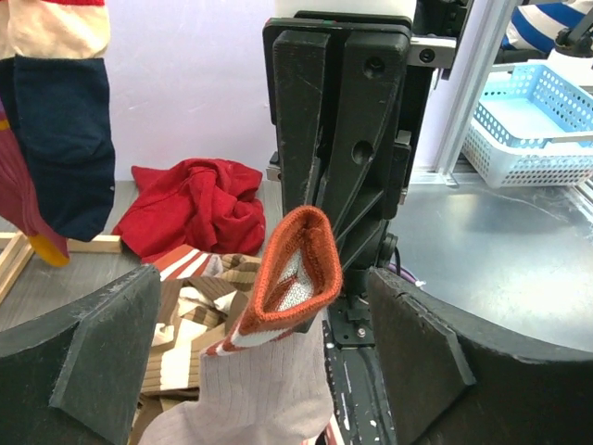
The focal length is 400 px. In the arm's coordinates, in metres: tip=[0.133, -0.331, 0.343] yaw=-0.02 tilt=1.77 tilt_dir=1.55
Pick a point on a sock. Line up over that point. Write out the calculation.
Sock: at (262, 405)
Going straight down, the gripper lands at: (264, 350)
Gap right in the image: about -0.002 m
Gap up in the image: about -0.005 m
Image right, in the arm's axes = (cos(yaw), sin(yaw)) = (cos(-0.02), sin(-0.02)) = (1.000, -0.020)
Image up, in the arm's axes = (-sin(yaw), cos(yaw)) = (0.020, 1.000)
Move = gap right * image right + gap up * image up = -0.002 * (1.000, -0.020) + (-0.005) * (0.020, 1.000) = (-0.002, -0.005) m
Target = tip + move = (0.133, -0.331) + (-0.002, -0.005) = (0.131, -0.336) m
Length of the move = sqrt((-0.002)^2 + (-0.005)^2) = 0.005 m
Lined up to begin with (within 0.02 m)? 0.005 < 0.02, so yes
